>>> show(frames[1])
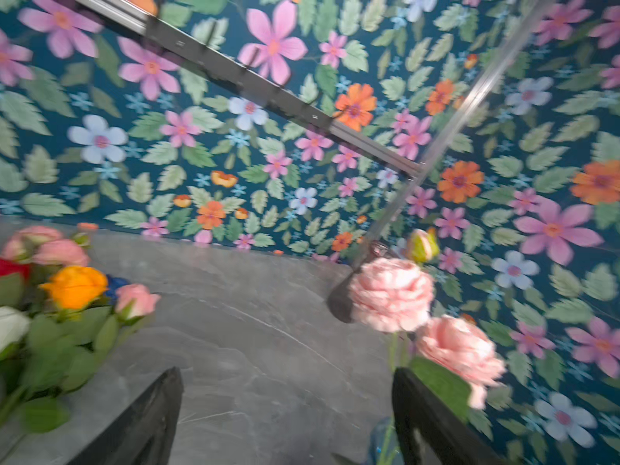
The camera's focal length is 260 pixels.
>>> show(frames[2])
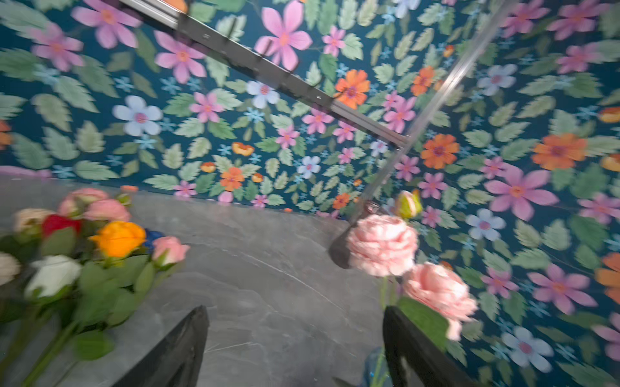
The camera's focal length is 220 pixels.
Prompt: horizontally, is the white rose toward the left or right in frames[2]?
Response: left

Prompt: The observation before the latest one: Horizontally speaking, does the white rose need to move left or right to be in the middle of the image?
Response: right

